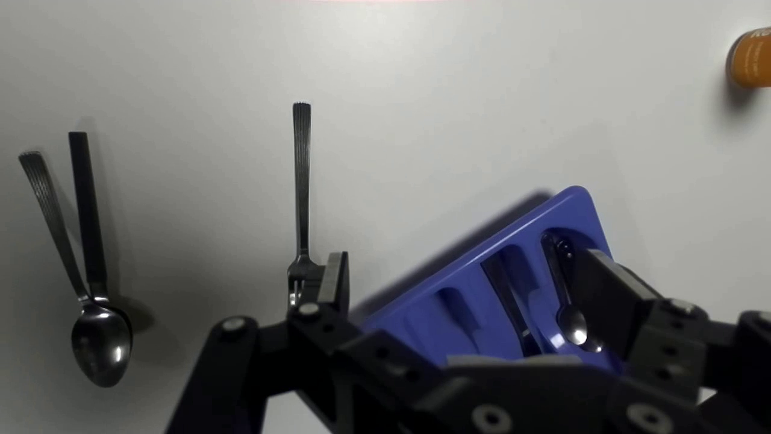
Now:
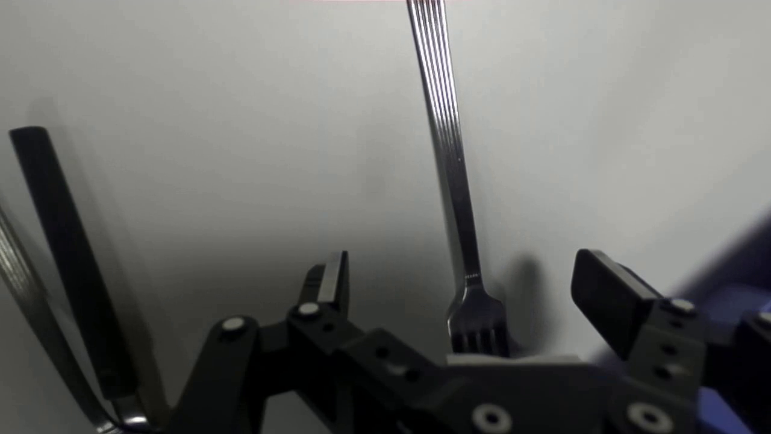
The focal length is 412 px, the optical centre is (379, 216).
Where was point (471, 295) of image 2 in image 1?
[302, 260]
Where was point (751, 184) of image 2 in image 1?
[446, 226]
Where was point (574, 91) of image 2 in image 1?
[367, 167]
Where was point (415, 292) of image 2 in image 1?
[273, 252]
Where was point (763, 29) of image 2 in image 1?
[456, 156]
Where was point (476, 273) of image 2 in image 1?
[305, 247]
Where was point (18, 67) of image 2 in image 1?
[78, 100]
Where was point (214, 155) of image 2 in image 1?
[177, 164]
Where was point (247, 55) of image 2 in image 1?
[206, 119]
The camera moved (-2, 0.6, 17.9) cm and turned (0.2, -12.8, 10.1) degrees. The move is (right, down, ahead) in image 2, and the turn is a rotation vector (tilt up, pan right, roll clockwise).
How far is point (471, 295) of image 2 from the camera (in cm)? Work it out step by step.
Same point in image 1: (302, 260)
Lens distortion: small
Corrected for the turn = (302, 260) rotated by (-0.2, 12.8, -10.1) degrees = (403, 265)
Disparity in x = 403 - 471 = -68 px
Pixels from centre = 403 - 379 = 24 px
Depth = (focal length * move right - pixels from centre * move ahead) / disparity = (412 * (-2) - 24 * 17.9) / (-68) = (-824 - 429.6) / (-68) = -1253.6 / (-68) = 18.4 cm
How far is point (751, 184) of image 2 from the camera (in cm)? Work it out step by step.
Same point in image 1: (446, 226)
Lens distortion: small
Corrected for the turn = (446, 226) rotated by (-0.2, 12.8, -10.1) degrees = (546, 207)
Disparity in x = 546 - 751 = -205 px
Pixels from centre = 546 - 379 = 167 px
Depth = (focal length * move right - pixels from centre * move ahead) / disparity = (412 * (-2) - 167 * 17.9) / (-205) = (-824 - 2989.3) / (-205) = -3813.3 / (-205) = 18.6 cm
